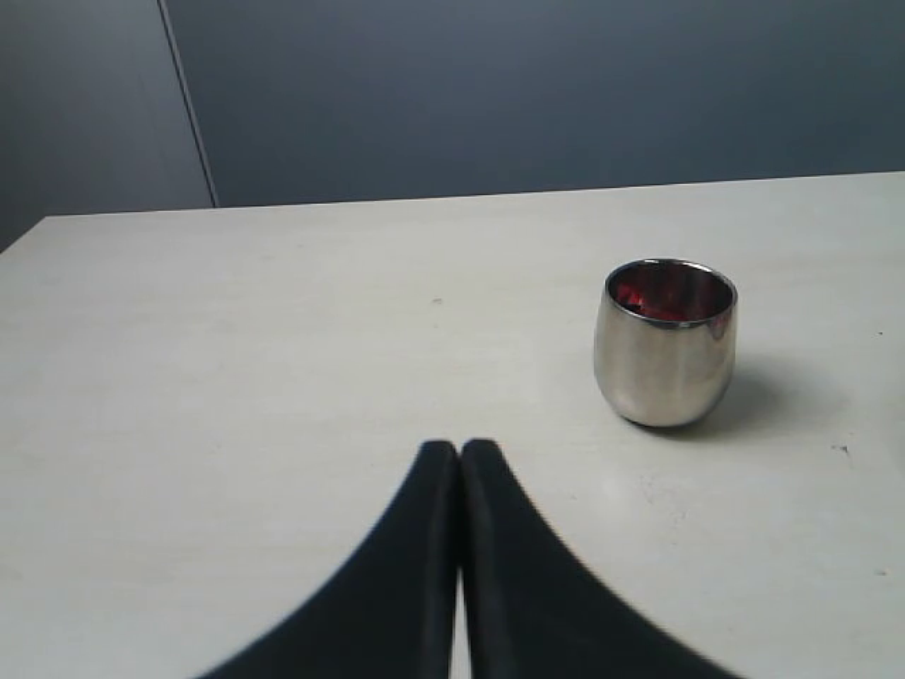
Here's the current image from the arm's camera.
How far are the fingers' ends from the cup, in inches?
Approximately 10.8 inches.

